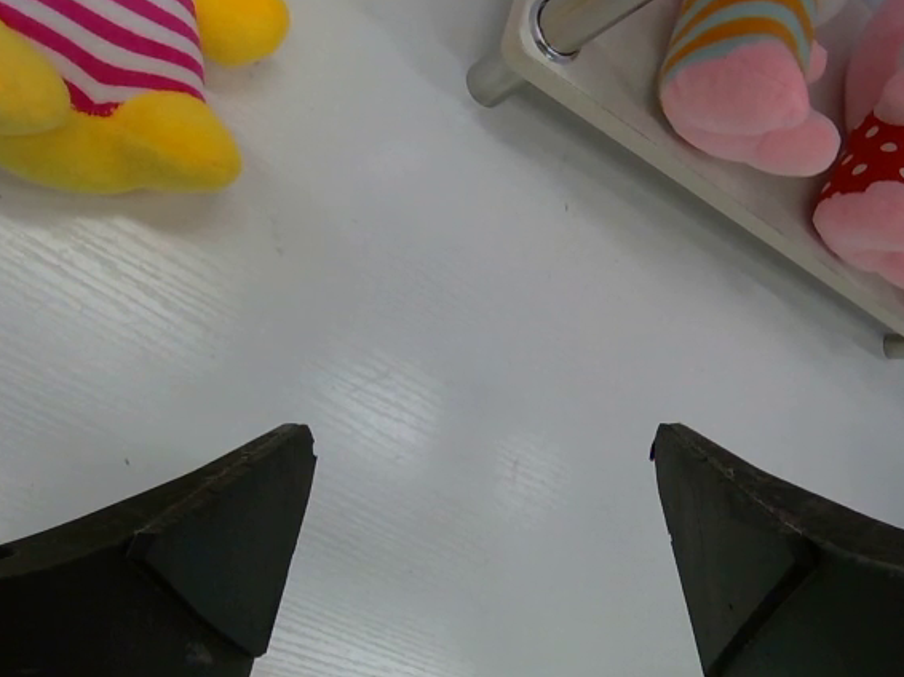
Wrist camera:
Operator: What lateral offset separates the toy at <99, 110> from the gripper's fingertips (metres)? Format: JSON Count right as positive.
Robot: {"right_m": -0.126}
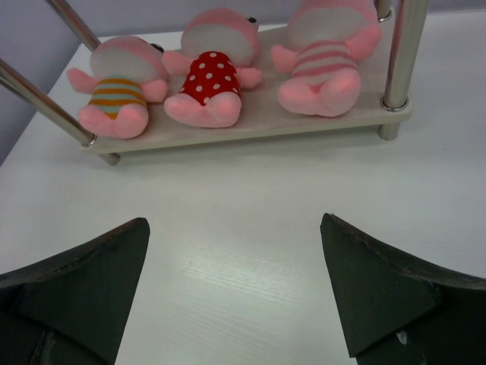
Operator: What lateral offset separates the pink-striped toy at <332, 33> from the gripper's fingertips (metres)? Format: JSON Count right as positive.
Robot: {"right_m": 0.107}
